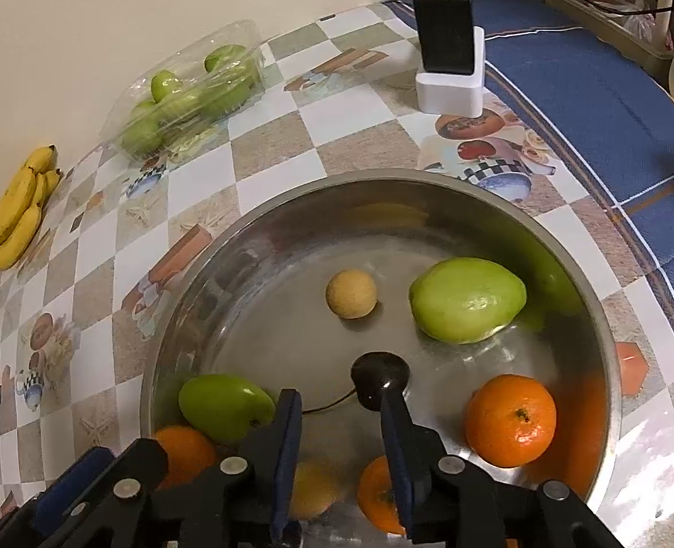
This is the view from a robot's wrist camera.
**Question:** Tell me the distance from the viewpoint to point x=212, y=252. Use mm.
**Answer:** 194 millimetres

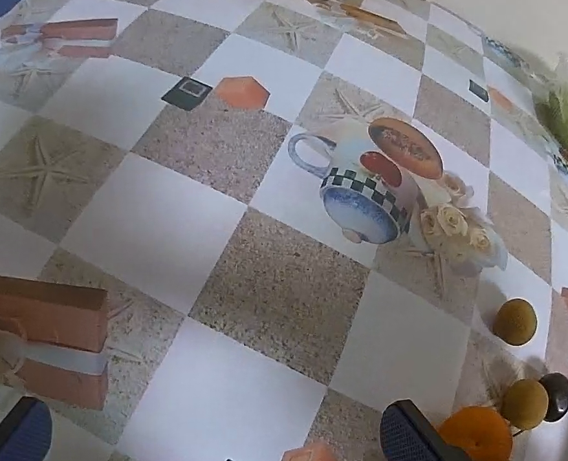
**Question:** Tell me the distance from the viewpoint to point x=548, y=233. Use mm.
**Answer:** 250 millimetres

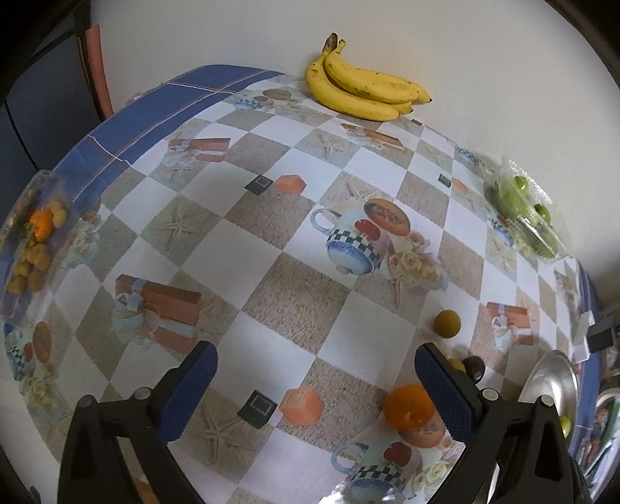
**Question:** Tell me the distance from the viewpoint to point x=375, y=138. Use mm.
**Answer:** 296 millimetres

